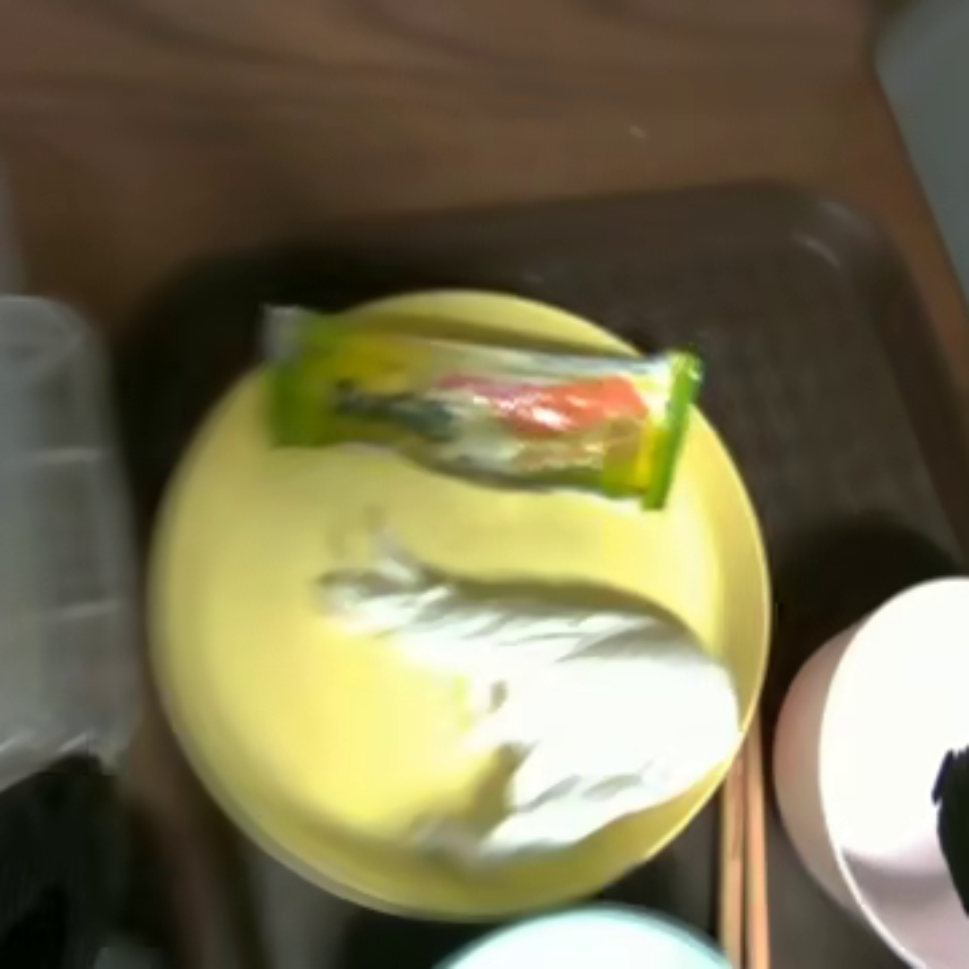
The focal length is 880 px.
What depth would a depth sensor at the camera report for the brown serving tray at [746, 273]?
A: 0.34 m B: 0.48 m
A
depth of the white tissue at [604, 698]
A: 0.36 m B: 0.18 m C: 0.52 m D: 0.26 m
D
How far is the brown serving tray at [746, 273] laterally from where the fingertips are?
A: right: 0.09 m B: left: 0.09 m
A
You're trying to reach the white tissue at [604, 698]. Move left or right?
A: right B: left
A
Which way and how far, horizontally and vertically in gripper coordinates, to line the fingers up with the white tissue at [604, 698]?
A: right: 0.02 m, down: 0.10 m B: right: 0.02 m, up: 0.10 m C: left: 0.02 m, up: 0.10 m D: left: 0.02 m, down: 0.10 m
A
